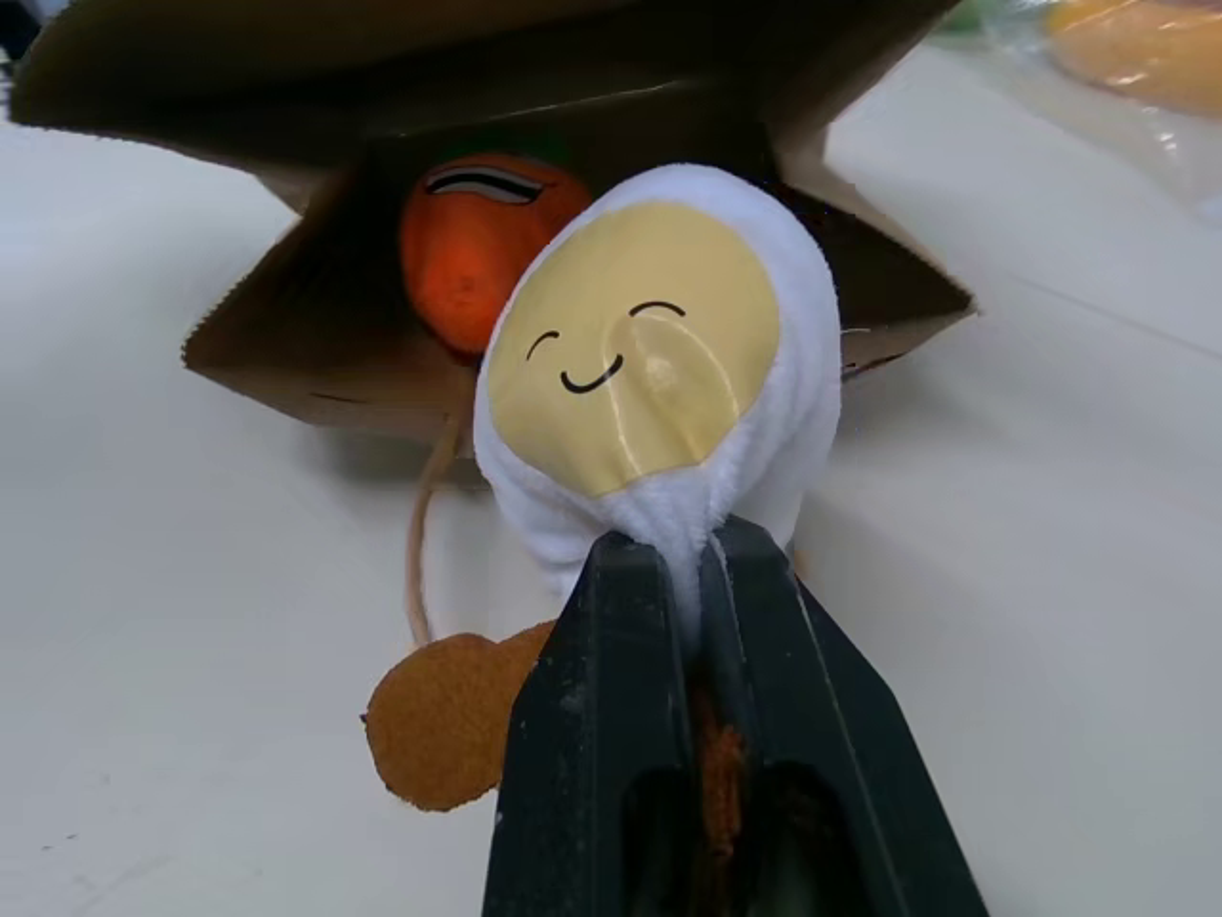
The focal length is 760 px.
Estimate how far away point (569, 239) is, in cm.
12.9
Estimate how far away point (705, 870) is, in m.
0.063
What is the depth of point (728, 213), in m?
0.114
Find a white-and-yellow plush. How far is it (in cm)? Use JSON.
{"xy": [659, 373], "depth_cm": 9.5}
